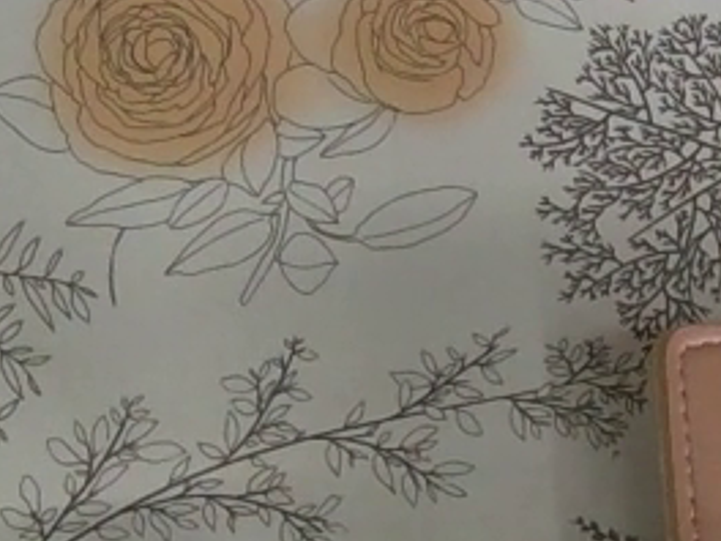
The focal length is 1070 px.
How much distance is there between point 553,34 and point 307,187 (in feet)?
0.161

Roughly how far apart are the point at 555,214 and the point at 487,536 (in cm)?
5.3

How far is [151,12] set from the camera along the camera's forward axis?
0.180 meters

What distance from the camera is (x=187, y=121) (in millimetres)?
177

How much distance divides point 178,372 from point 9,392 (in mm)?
26

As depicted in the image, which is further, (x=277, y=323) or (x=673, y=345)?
(x=277, y=323)

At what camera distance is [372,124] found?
0.177m

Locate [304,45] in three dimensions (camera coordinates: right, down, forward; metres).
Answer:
(-0.009, -0.037, 0.179)

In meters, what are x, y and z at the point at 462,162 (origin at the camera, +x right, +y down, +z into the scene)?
(0.017, -0.018, 0.175)

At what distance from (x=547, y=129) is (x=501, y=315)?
0.106ft

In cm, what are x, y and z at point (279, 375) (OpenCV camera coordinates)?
(-1.2, 1.7, 17.1)

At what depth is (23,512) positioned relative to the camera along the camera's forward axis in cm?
16.9

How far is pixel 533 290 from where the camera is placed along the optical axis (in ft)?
0.566

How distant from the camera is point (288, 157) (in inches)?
6.93

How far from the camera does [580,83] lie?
6.97 inches

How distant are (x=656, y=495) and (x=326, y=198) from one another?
72 millimetres

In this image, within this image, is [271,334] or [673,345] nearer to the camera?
[673,345]

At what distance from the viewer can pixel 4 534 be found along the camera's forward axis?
169 millimetres

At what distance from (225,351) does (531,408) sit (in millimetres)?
49

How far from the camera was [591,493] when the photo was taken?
0.168 meters

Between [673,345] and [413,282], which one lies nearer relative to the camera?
[673,345]
